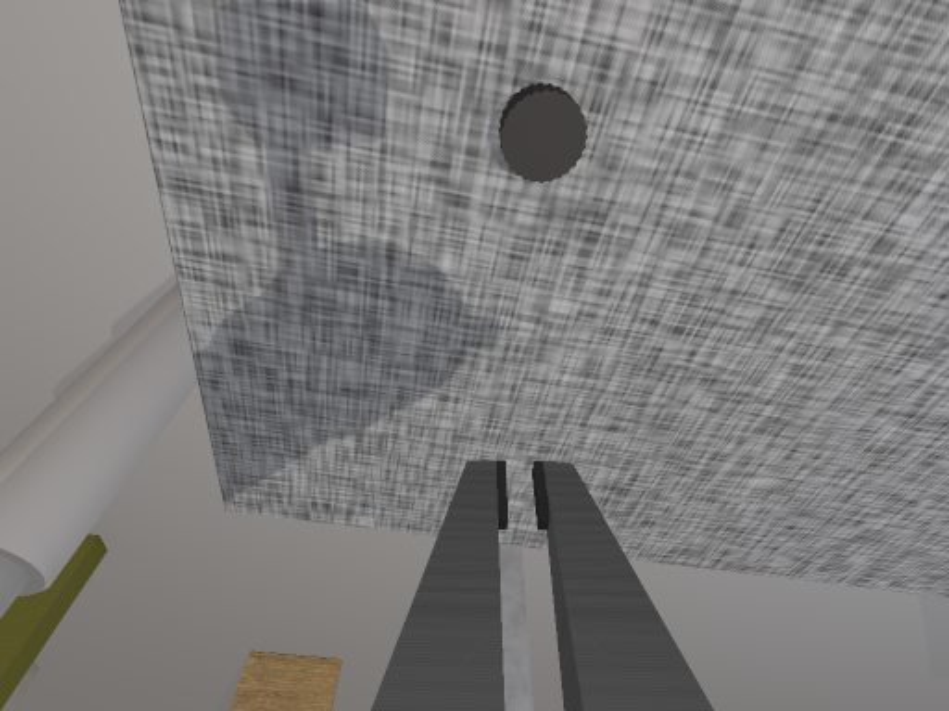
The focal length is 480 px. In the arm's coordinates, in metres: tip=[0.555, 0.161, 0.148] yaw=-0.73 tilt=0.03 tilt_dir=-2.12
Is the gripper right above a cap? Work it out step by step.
Cap: at (542, 132)
Where the gripper would land: (501, 239)
Gap right in the image ≈ 0.012 m
Gap up in the image ≈ 0.048 m
Image right, in the arm's axes = (cos(yaw), sin(yaw)) = (cos(-0.73), sin(-0.73)) = (0.745, -0.667)
Image up, in the arm's axes = (-sin(yaw), cos(yaw)) = (0.667, 0.745)
Move = gap right × image right + gap up × image up = 0.012 × (0.745, -0.667) + 0.048 × (0.667, 0.745) = (0.041, 0.028) m
New position = tip + move = (0.555, 0.161) + (0.041, 0.028) = (0.596, 0.189) m
Length of the move = √(0.041² + 0.028²) = 0.050 m
Lined up (within 0.02 m)? 0.050 ≥ 0.02, so no
